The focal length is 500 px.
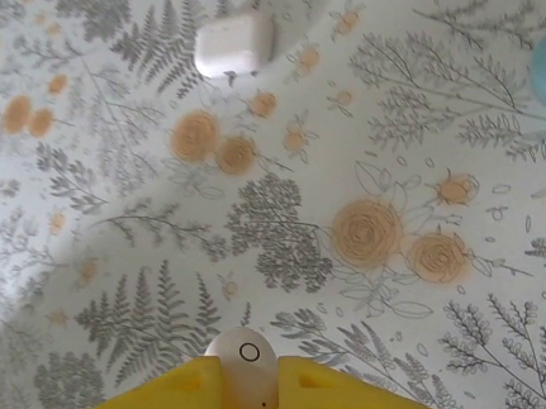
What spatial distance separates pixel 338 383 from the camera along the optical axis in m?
0.080

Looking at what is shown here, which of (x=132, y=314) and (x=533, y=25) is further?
(x=132, y=314)

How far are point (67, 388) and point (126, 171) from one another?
0.165 meters

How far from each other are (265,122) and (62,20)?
10.58 inches

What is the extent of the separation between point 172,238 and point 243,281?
0.215 feet

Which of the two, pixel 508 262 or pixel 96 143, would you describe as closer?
pixel 508 262

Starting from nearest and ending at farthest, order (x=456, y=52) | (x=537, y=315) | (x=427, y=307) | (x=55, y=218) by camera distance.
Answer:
(x=537, y=315) → (x=427, y=307) → (x=456, y=52) → (x=55, y=218)

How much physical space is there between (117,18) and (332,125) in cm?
24.3

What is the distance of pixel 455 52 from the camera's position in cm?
29.5

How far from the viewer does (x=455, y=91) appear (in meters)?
0.289

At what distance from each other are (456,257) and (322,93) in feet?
0.438

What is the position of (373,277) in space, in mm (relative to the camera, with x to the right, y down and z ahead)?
(56, 41, 282)

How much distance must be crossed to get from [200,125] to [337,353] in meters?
0.186

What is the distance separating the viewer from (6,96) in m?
0.474

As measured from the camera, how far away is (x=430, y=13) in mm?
308

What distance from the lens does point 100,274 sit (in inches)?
14.38

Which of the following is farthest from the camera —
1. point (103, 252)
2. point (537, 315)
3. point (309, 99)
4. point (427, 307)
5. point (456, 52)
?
point (103, 252)

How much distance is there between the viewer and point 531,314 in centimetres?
24.6

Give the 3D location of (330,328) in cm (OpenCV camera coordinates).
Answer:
(3.2, 7.0, 28.5)

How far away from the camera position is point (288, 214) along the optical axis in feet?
1.028

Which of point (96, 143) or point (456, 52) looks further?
point (96, 143)

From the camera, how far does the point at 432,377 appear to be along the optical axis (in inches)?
10.10

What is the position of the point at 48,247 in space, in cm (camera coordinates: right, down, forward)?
(-18.4, 3.5, 39.5)
